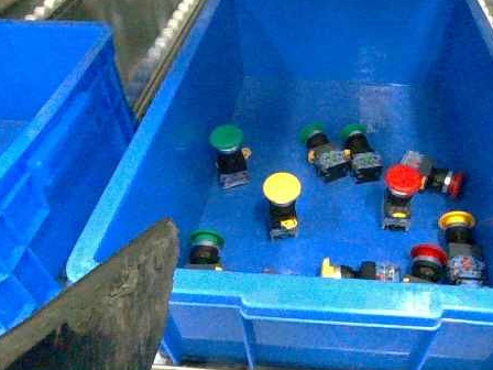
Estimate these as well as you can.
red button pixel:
(402, 181)
